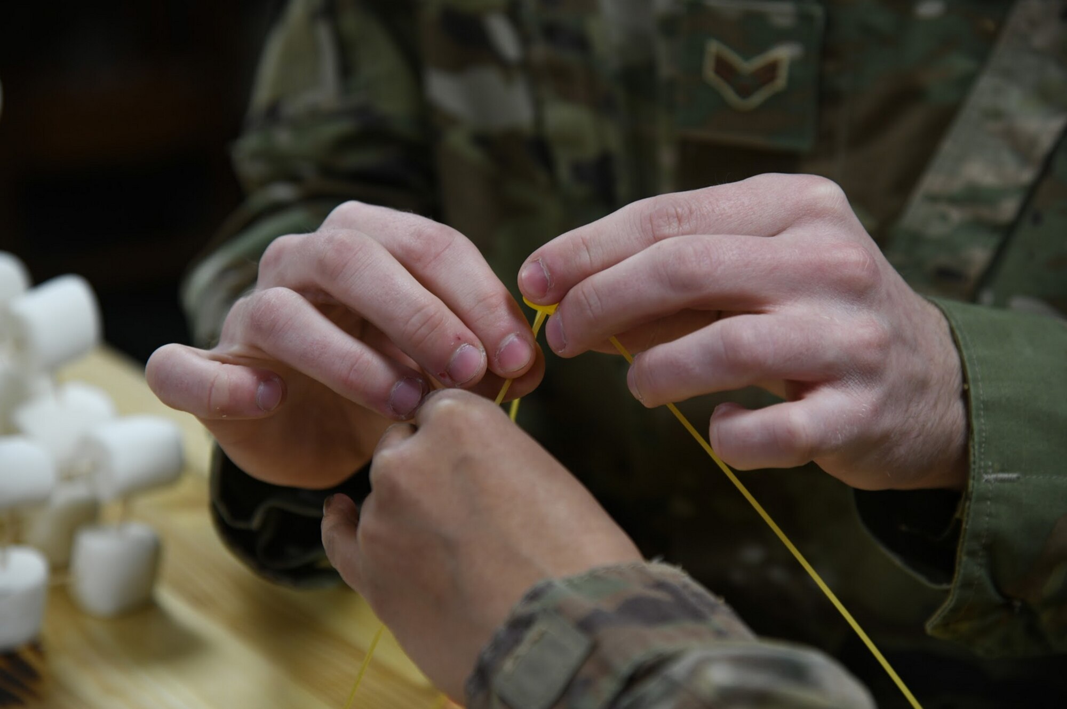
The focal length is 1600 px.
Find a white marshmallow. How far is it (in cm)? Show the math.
Pixel: (63, 419)
Endpoints: (19, 432), (110, 399)
Size in pixels = √((110 − 19)² + (432 − 399)²) = 97 px
Physical size ≈ 3.2 cm
Depth = focal length × physical size / size in pixels = 1600 × 3.2 / 97 = 52.8 cm
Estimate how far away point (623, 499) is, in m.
0.600
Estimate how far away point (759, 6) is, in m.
0.530
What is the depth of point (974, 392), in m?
0.427
